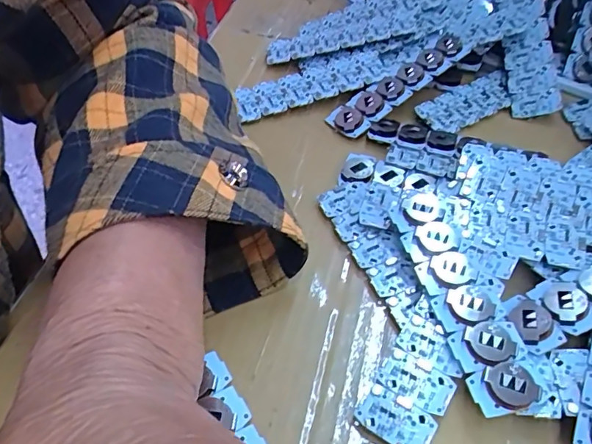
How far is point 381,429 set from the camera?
0.20 metres

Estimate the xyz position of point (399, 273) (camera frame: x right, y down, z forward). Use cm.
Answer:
(5.0, 2.5, 24.4)

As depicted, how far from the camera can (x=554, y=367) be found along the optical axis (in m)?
0.21

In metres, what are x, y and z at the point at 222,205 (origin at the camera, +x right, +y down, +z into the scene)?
(-0.028, -0.006, 0.191)

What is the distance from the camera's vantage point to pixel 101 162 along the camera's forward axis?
18.9cm

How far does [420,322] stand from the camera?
0.22 meters

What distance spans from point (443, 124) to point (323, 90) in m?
0.08

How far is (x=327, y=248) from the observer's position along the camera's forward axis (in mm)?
259

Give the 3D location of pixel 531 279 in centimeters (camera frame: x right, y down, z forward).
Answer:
(11.1, 2.7, 23.8)

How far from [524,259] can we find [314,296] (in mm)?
102

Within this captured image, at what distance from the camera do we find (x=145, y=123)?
0.667 feet

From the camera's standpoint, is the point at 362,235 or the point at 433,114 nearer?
the point at 362,235

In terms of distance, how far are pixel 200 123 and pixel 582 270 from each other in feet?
0.62

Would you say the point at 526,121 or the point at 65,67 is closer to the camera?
the point at 65,67

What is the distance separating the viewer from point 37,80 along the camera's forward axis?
0.772 ft

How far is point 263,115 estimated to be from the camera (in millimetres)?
329

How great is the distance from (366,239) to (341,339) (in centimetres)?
5.6

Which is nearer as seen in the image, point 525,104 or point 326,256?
point 326,256

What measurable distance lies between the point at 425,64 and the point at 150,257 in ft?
0.80

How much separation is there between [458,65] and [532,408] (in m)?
0.25

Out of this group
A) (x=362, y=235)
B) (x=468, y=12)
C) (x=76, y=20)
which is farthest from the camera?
(x=468, y=12)

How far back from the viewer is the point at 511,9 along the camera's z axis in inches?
13.85

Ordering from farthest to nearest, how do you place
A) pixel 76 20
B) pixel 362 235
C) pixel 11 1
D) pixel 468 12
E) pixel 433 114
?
pixel 468 12 > pixel 433 114 > pixel 362 235 > pixel 76 20 > pixel 11 1
